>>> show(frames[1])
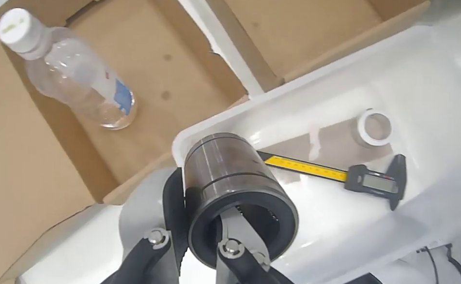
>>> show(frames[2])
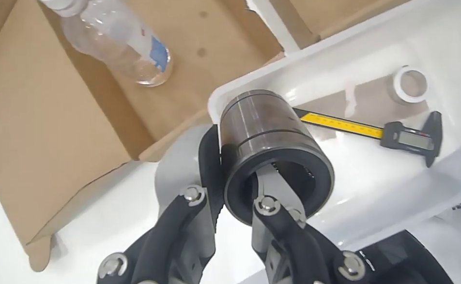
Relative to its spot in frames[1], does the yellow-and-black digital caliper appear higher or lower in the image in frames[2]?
higher
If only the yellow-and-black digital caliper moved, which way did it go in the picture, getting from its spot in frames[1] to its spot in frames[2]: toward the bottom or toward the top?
toward the top
